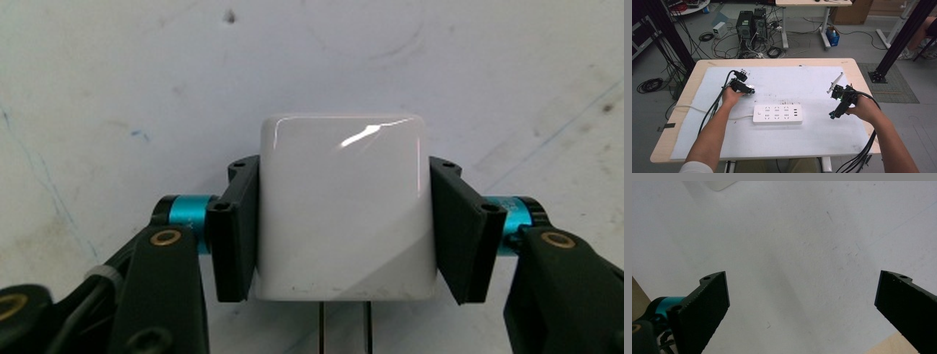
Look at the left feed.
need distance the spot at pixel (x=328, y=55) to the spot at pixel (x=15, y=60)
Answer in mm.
130
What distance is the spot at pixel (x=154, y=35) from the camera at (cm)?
13
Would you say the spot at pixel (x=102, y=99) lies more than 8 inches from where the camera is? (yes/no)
No
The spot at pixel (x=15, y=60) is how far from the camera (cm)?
13
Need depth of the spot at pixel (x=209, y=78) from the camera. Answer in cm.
13
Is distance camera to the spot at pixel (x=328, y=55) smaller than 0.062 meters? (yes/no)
No
